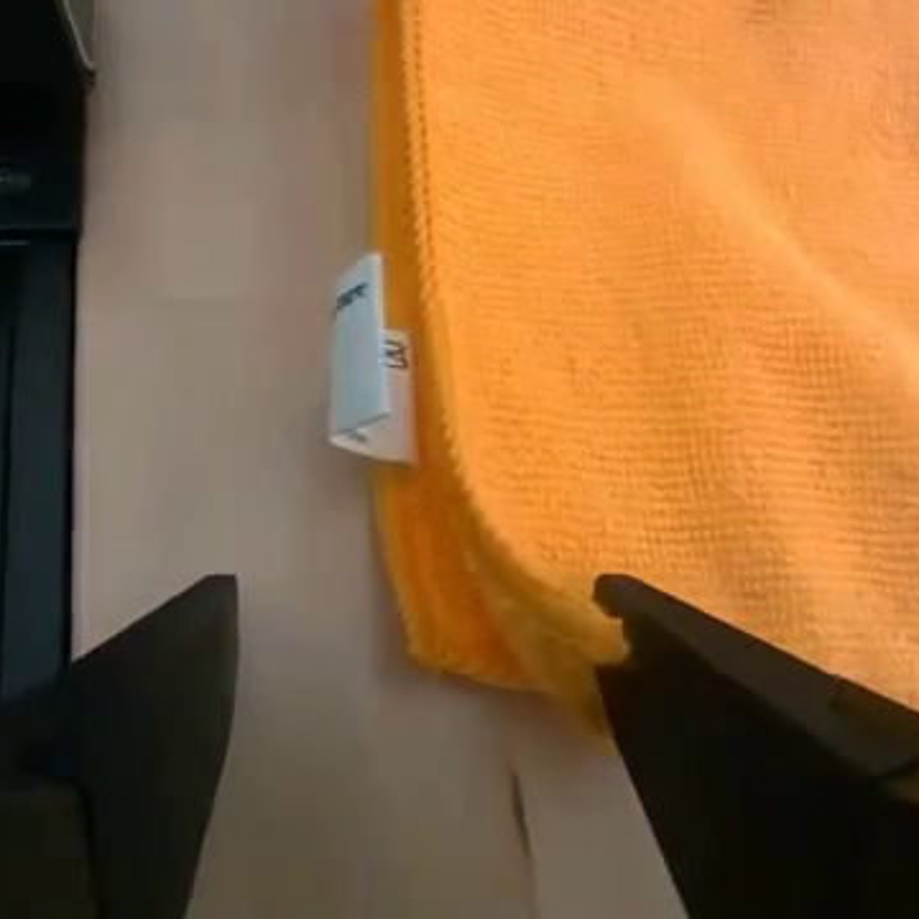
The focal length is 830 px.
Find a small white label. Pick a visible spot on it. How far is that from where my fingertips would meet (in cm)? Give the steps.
Where the fingertips would meet: pixel (434, 605), depth ≈ 10.9 cm
Small white label: pixel (371, 356), depth ≈ 11.2 cm
Forward = object depth − fingertip depth = 11.2 − 10.9 = 0.3 cm
Right of the fingertips ≈ -0.8 cm
Down from the fingertips ≈ -3.3 cm
Total distance = √(forward² + right² + down²) = √(0.3² + (-0.8)² + (-3.3)²) = 3.4 cm
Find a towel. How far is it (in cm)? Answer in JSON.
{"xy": [774, 225], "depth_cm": 14.3}
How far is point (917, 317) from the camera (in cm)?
14.1
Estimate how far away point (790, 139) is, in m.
0.152
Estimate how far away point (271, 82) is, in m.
0.143
